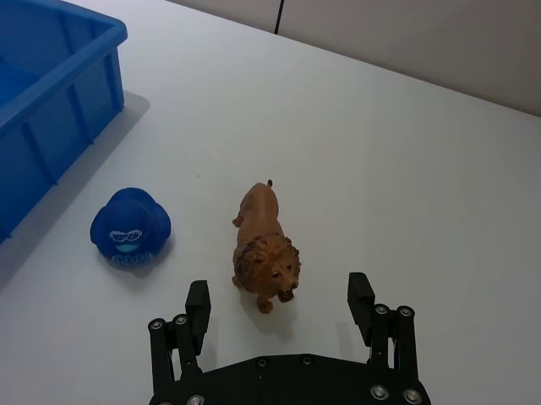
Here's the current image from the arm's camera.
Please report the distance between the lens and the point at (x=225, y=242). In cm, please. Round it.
About 24 centimetres.
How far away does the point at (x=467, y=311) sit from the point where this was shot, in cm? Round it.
About 24 centimetres.
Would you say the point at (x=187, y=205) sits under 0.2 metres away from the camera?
No.
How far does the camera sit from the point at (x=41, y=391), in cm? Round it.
About 16 centimetres.
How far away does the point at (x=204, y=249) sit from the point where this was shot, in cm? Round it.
About 23 centimetres.
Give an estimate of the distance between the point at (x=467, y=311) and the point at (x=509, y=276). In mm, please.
About 60 millimetres.
